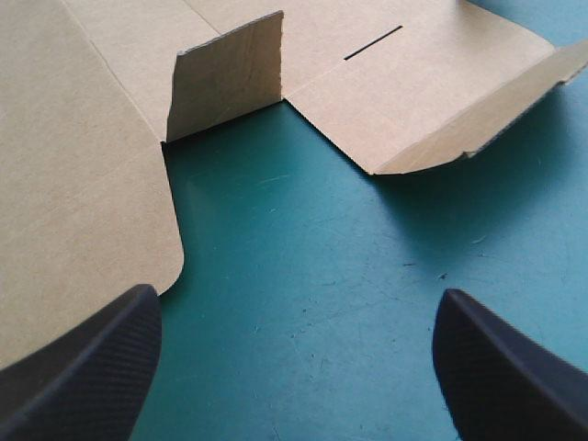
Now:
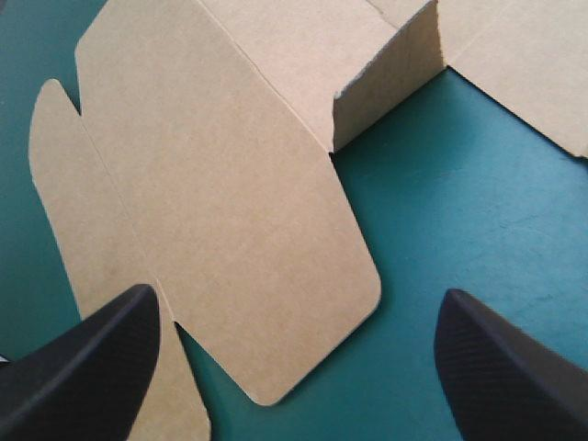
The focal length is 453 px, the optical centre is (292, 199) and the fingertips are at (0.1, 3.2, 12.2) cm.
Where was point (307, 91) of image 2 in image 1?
[153, 91]
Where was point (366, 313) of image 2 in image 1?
[161, 291]
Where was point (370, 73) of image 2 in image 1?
[216, 51]
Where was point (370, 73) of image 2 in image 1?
[216, 50]
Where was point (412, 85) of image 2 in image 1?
[252, 103]
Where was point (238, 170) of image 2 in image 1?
[55, 149]
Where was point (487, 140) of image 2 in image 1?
[304, 158]
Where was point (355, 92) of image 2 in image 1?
[198, 62]
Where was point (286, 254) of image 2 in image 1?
[86, 232]
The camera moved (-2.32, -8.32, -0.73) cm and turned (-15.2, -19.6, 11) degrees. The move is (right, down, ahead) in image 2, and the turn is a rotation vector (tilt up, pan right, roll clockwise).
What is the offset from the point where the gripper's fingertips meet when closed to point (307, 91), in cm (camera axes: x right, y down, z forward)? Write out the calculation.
Match in image 1: (153, 91)
Lens distortion: small
With the camera's turn undone = (153, 91) rotated by (15.2, 19.6, -11) degrees = (276, -22)
Shift in y = -22 - 91 = -113 px
Pixels from centre = -22 - 199 = -221 px
Depth = (focal length × move down - pixels from centre × move ahead) / shift = (453 × (-8.32) - (-221) × (-0.73)) / (-113) = (-3768.96 - 161.33) / (-113) = -3930.29 / (-113) = 34.8 cm
Right of the camera = (x - centre x) × depth / focal length = (307 - 292) × 34.8 / 453 = 1.2 cm
Down from the camera = (y - centre y) × depth / focal length = (91 - 199) × 34.8 / 453 = -8.3 cm
From the fingertips = (right, down, depth) - fingertips = (1.2, -8.3, 34.8) - (0.1, 3.2, 12.2) = (1.1, -11.5, 22.6) cm
Between the fingers? no
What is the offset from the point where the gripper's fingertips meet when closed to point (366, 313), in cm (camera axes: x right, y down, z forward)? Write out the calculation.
Match in image 1: (161, 291)
Lens distortion: small
With the camera's turn undone = (161, 291) rotated by (15.2, 19.6, -11) degrees = (328, 176)
Shift in y = 176 - 313 = -137 px
Pixels from centre = 176 - 199 = -23 px
Depth = (focal length × move down - pixels from centre × move ahead) / shift = (453 × (-8.32) - (-23) × (-0.73)) / (-137) = (-3768.96 - 16.79) / (-137) = -3785.75 / (-137) = 27.6 cm
Right of the camera = (x - centre x) × depth / focal length = (366 - 292) × 27.6 / 453 = 4.5 cm
Down from the camera = (y - centre y) × depth / focal length = (313 - 199) × 27.6 / 453 = 6.9 cm
From the fingertips = (right, down, depth) - fingertips = (4.5, 6.9, 27.6) - (0.1, 3.2, 12.2) = (4.4, 3.7, 15.4) cm
Between the fingers? no
